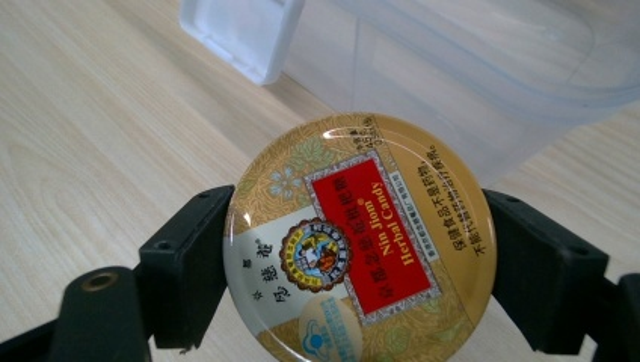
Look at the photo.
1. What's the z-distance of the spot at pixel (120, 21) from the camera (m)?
0.254
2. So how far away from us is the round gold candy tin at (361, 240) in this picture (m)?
0.071
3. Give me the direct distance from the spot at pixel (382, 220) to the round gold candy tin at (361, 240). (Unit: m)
0.006
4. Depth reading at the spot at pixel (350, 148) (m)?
0.077
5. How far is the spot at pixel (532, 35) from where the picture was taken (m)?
0.236
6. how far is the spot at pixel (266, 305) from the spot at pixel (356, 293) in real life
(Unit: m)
0.019
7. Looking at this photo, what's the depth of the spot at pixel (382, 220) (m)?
0.072
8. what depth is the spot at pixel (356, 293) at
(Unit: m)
0.069
